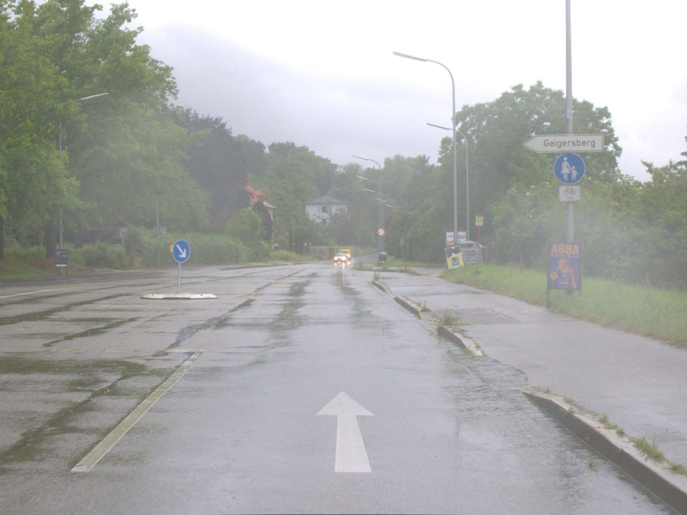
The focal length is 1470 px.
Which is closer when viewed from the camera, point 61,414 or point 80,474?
point 80,474

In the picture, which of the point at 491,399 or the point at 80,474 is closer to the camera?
the point at 80,474

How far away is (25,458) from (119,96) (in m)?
69.2

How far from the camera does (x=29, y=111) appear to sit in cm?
5910

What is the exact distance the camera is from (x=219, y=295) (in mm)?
38098

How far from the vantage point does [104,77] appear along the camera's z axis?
77363 millimetres

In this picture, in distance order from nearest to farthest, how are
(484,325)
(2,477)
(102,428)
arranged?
(2,477), (102,428), (484,325)

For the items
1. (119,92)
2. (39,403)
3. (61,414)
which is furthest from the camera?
(119,92)

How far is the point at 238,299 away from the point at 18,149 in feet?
71.9

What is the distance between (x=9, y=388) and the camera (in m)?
14.6

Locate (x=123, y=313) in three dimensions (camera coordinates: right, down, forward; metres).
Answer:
(-4.48, 1.13, 29.99)

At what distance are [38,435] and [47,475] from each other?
222 centimetres

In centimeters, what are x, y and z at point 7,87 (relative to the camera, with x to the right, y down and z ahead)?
(-1303, -654, 5688)

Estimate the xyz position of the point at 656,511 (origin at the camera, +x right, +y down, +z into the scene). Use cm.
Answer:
(177, 143, 837)

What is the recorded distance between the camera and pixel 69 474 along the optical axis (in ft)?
31.2

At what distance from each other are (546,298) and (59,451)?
67.0 feet

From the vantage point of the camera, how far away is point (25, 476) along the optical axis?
9.38 metres

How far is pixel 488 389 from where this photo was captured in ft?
49.1

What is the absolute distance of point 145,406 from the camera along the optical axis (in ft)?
43.1

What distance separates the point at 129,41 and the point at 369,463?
232 ft

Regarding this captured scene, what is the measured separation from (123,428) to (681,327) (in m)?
9.53

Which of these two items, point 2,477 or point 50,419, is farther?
point 50,419

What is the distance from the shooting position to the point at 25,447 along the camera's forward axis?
10625mm
